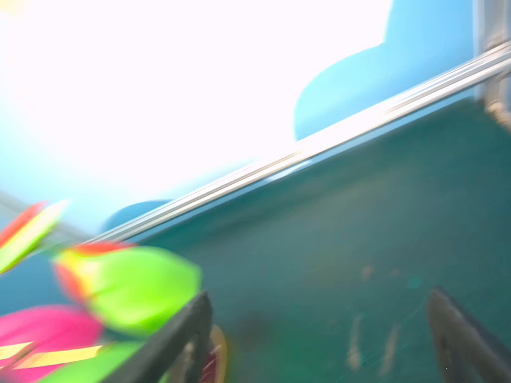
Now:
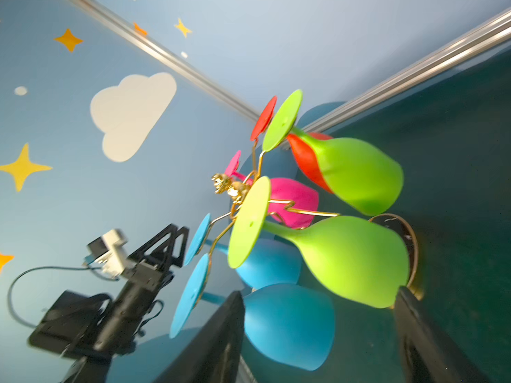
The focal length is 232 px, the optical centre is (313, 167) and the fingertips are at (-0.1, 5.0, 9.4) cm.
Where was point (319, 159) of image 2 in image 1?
[87, 279]
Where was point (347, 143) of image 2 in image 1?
[129, 255]
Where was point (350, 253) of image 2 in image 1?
out of view
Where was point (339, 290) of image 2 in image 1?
out of view
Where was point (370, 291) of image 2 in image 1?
out of view
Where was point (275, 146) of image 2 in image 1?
[7, 272]
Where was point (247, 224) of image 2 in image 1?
out of view
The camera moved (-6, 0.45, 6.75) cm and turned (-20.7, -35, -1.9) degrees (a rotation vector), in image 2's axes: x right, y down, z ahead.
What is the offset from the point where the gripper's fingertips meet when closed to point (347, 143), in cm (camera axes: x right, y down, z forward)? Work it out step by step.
Match in image 1: (129, 255)
Lens distortion: small
With the camera's turn undone = (129, 255) rotated by (20.7, 35, 1.9) degrees = (303, 154)
Shift in x = 303 - 347 = -44 px
Pixels from centre = 303 - 313 = -10 px
Depth = (focal length · move right - pixels from centre · move ahead) / shift = (232 · (-6) - (-10) · 6.75) / (-44) = (-1392 - (-67.5)) / (-44) = -1324.5 / (-44) = 30.1 cm
Right of the camera ≈ 4.4 cm
Down from the camera ≈ -2.9 cm
From the fingertips = (right, down, depth) - fingertips = (4.4, -2.9, 30.1) - (-0.1, 5.0, 9.4) = (4.5, -7.9, 20.7) cm
If I closed now, would that point be between the fingertips? no
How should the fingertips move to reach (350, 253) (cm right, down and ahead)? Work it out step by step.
Match in image 1: out of view, so can't triangulate
Depth by eye ≈ 22.8 cm
Right of the camera ≈ 3.6 cm
Down from the camera ≈ 7.9 cm
From the fingertips = (right, down, depth) - fingertips = (3.6, 7.9, 22.8) - (-0.1, 5.0, 9.4) = (3.7, 2.9, 13.4) cm
If I closed now, would that point be between the fingertips? no
